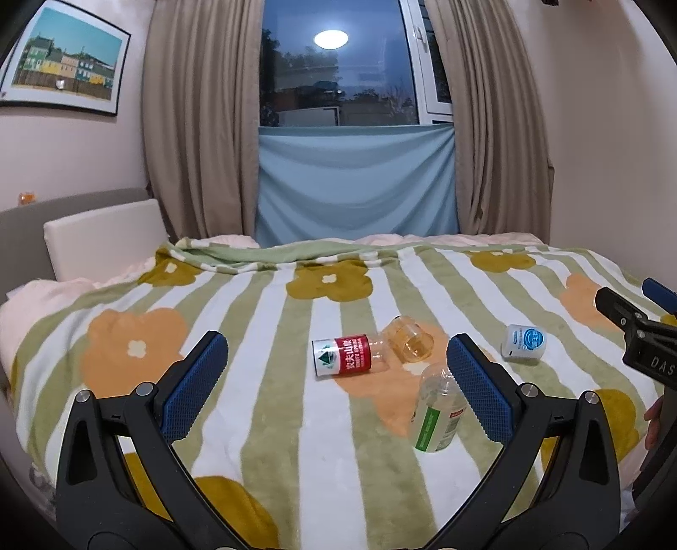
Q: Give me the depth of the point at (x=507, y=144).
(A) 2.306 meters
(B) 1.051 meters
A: B
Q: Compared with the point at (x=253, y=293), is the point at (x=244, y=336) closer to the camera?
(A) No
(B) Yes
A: B
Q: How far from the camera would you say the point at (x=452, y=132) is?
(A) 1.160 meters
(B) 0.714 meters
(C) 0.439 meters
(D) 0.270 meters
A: A
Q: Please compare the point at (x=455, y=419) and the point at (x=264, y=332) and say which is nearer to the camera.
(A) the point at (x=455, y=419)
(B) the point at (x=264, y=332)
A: A
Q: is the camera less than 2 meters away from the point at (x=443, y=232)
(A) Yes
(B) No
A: A
